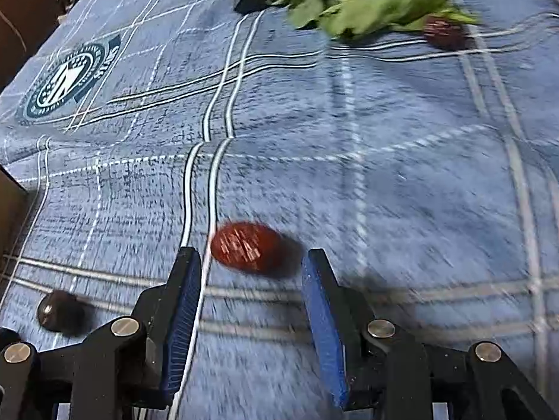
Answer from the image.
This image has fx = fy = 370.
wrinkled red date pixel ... (245, 246)
